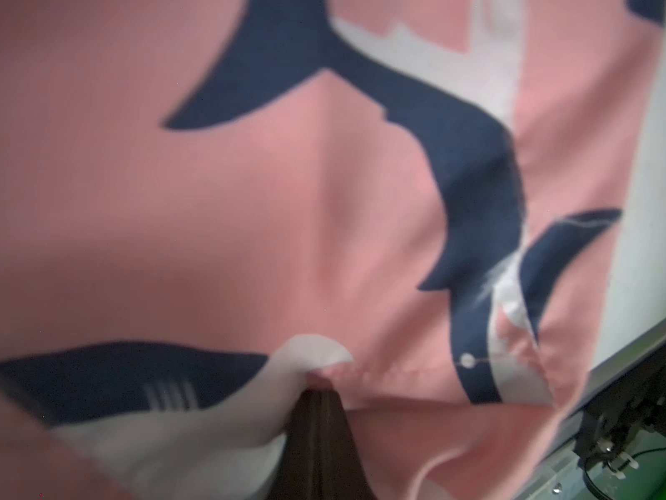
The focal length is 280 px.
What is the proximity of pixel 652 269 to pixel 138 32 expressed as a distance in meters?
0.298

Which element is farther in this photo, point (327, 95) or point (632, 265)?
point (632, 265)

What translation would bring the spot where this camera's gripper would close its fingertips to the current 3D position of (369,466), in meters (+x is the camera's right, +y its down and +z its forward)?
(0.017, 0.033, 0.019)

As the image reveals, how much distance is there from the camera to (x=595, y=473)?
0.254 meters

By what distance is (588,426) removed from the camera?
0.735ft

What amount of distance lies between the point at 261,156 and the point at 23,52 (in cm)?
4.5

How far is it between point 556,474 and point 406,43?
0.317m

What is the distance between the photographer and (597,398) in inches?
8.86

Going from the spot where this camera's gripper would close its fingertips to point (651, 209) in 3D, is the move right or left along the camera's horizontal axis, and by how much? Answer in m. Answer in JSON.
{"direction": "right", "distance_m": 0.179}

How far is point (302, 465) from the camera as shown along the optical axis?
2.51 inches

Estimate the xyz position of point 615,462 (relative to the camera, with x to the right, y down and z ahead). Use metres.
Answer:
(0.244, 0.172, 0.250)

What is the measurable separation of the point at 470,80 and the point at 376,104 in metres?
0.021

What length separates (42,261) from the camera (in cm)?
6.0

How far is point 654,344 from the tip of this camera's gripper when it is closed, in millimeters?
312

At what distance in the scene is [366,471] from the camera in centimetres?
11.7

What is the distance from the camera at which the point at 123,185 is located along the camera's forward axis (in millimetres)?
58

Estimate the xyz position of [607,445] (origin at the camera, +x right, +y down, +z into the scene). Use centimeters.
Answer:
(21.6, 14.3, 22.7)

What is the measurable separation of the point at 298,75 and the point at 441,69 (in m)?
0.031

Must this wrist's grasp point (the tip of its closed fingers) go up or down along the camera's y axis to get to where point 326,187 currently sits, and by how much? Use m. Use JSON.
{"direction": "up", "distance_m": 0.063}

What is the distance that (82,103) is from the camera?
5.2 centimetres

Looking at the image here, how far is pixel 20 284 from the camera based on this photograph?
0.200 ft

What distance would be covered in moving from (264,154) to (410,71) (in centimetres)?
3.6

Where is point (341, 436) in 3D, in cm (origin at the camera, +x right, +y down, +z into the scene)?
(0.2, 4.5, 7.3)

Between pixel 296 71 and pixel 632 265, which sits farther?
pixel 632 265

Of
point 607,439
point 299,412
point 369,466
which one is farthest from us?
point 607,439

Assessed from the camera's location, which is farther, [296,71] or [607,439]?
[607,439]

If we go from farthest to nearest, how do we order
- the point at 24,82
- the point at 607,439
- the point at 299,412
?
the point at 607,439
the point at 299,412
the point at 24,82
